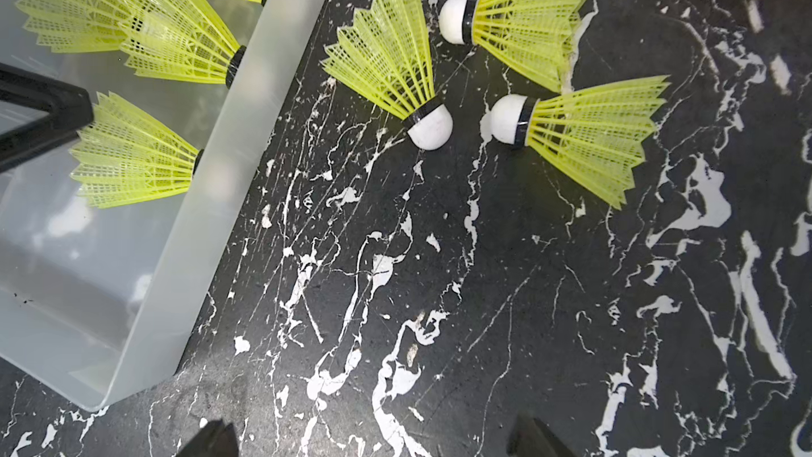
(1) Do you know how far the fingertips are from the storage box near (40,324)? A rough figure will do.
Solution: 27 centimeters
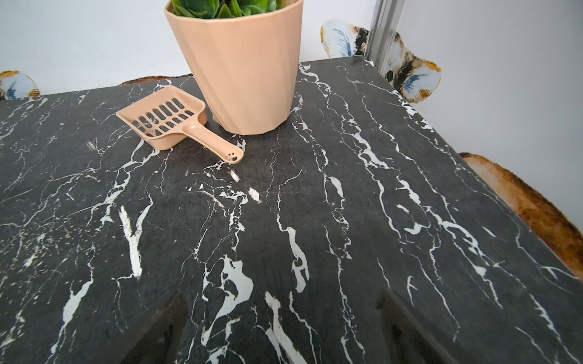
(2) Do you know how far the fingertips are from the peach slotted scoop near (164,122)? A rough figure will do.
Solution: 28 centimeters
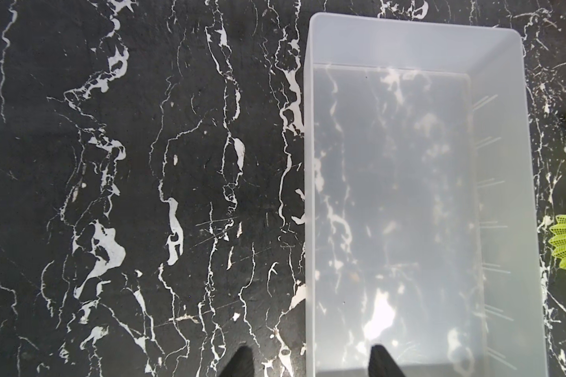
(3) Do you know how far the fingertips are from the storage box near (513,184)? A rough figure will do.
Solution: 22 centimeters
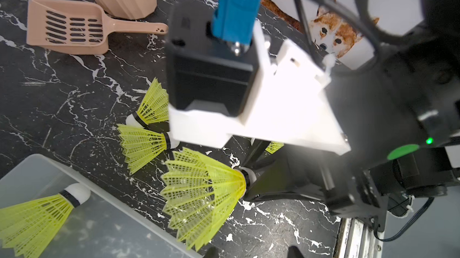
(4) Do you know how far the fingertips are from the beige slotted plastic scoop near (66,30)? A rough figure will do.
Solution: 45 centimeters
